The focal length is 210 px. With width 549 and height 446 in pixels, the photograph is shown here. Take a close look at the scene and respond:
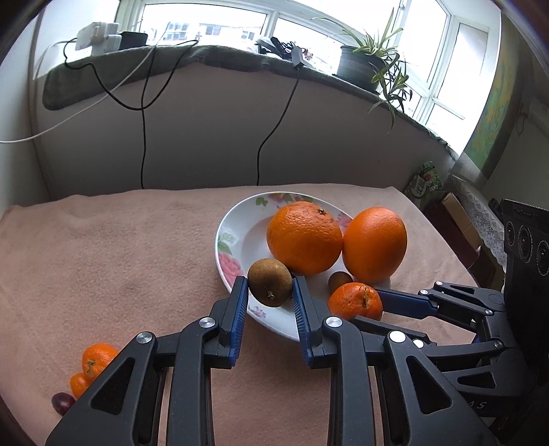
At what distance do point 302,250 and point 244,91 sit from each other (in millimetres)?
306

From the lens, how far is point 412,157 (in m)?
0.627

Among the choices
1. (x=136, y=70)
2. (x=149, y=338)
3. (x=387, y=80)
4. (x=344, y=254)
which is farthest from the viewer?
(x=387, y=80)

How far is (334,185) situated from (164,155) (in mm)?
322

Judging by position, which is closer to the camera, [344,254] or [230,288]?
[230,288]

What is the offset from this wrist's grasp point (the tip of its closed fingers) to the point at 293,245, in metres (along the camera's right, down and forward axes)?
(0.019, -0.021, 0.044)

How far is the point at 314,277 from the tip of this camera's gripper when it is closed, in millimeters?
91

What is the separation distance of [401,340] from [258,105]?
0.398 m

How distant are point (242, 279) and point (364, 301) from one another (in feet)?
0.267

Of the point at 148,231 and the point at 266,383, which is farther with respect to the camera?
the point at 148,231

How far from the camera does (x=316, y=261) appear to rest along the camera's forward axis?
0.176 meters

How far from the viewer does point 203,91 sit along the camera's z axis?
11.39 inches

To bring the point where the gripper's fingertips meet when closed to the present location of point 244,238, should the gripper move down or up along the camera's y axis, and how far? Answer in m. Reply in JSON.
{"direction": "up", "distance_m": 0.025}

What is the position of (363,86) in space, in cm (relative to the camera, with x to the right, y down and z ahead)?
(24.2, -36.9, 41.9)

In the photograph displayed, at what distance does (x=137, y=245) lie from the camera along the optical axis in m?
0.183

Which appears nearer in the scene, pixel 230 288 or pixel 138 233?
pixel 230 288

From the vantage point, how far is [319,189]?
34.6 centimetres

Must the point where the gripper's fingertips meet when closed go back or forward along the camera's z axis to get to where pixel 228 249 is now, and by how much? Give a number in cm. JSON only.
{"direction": "forward", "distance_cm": 5.0}

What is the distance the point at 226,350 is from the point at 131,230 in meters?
0.186

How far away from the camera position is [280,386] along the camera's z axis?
12.7 centimetres

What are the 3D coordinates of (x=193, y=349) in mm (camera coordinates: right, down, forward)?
(-28, 43, 63)

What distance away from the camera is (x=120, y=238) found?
0.181 m

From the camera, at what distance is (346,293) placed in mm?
132

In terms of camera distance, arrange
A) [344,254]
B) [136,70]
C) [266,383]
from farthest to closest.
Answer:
1. [136,70]
2. [344,254]
3. [266,383]

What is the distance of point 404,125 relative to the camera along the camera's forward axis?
1.661ft

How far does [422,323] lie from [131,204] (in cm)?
38.6

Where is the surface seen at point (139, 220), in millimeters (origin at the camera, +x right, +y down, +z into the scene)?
(-147, -9, 205)
